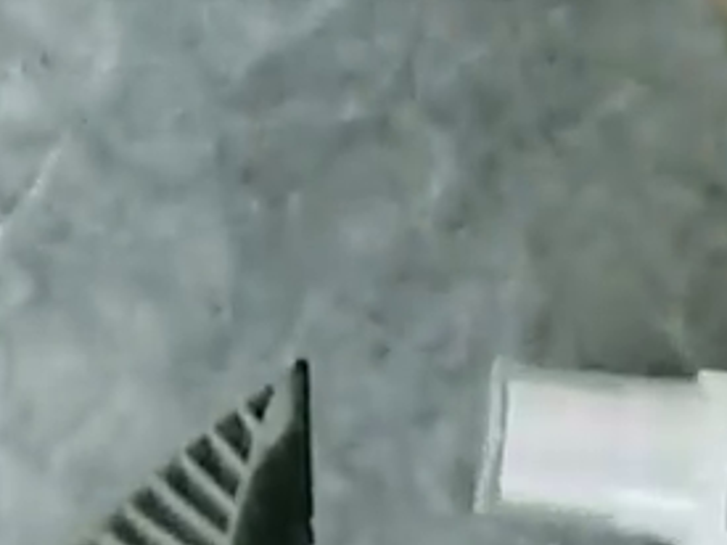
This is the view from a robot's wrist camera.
(1) Determine whether the surface at (122, 485) is located at a distance greater than 36 centimetres from the camera.
Solution: No
(2) distance the surface at (162, 199) and the surface at (360, 133)
Solution: The vector from the surface at (162, 199) to the surface at (360, 133) has a length of 2.6 centimetres.
(3) Let me know the depth of the surface at (40, 366).
Solution: The distance between the lens and the surface at (40, 366) is 15.2 centimetres.
(4) Along the viewing direction, how far away is the surface at (62, 72)?
Solution: The surface at (62, 72) has a depth from the camera of 15.4 centimetres.
(5) What's the range from the camera to the surface at (162, 199)?
Solution: In this image, the depth of the surface at (162, 199) is roughly 15.2 centimetres.
